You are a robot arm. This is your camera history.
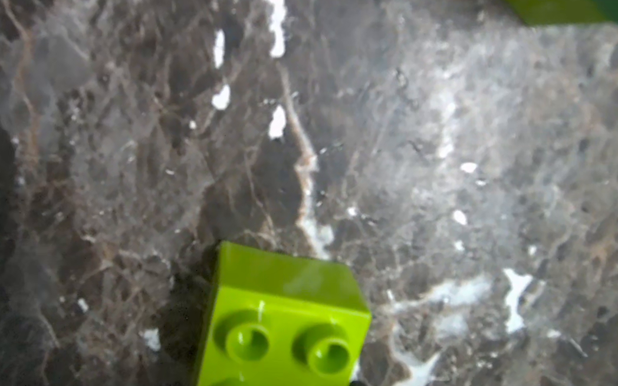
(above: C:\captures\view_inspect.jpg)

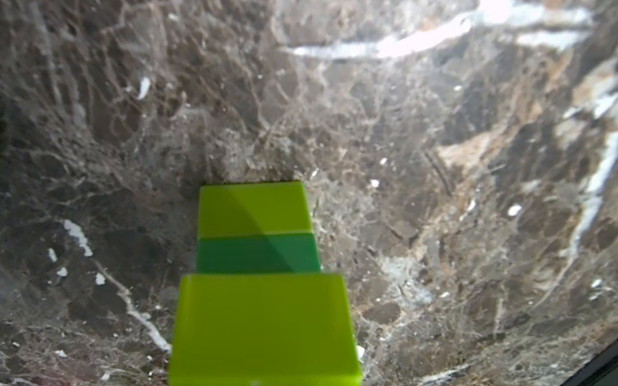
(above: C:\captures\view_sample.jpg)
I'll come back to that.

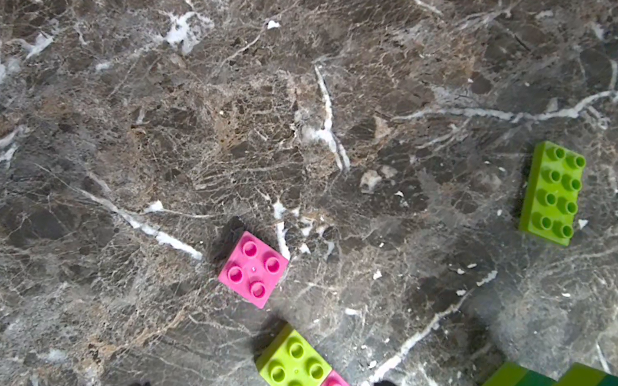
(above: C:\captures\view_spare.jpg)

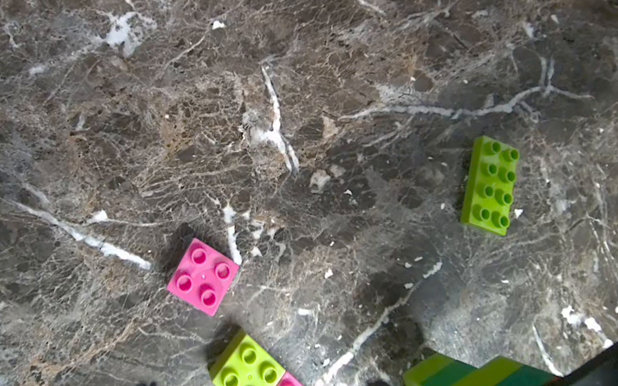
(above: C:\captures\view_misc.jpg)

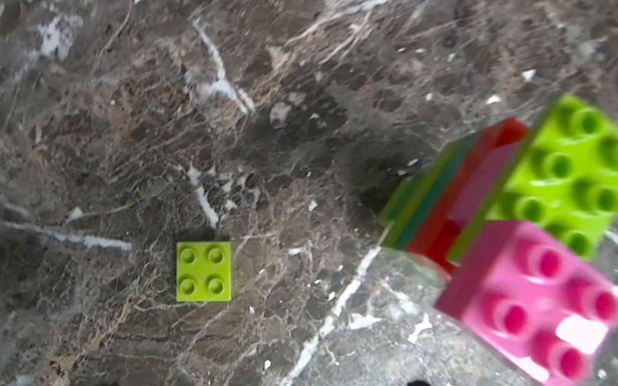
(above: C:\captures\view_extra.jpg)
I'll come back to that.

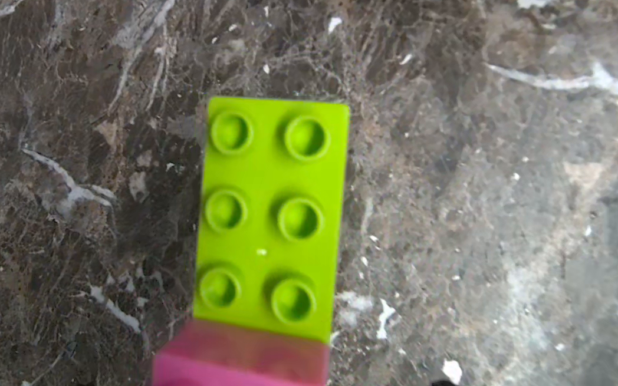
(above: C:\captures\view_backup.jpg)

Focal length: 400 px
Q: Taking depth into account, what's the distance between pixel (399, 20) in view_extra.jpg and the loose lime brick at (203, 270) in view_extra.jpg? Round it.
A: 8 inches
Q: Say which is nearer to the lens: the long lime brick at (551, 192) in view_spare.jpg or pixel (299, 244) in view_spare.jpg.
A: pixel (299, 244) in view_spare.jpg
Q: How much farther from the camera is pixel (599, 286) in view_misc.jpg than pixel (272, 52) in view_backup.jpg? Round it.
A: 6 inches
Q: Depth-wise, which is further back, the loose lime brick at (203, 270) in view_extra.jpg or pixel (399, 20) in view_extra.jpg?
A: pixel (399, 20) in view_extra.jpg
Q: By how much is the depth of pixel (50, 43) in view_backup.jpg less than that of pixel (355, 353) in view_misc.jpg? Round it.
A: 2 inches
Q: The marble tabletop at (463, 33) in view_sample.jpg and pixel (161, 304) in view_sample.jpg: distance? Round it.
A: 5 inches
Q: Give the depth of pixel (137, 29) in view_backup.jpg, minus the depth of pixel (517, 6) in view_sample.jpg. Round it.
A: 5 inches
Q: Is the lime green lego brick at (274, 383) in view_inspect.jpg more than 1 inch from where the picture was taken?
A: yes
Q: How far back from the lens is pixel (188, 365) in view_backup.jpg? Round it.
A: 3 inches
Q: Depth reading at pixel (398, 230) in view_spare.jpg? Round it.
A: 11 inches
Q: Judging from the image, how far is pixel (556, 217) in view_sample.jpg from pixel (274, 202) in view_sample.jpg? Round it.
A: 4 inches
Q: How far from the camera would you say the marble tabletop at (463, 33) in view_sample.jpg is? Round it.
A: 4 inches
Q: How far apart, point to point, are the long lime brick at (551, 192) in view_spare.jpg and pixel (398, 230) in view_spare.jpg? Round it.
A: 4 inches
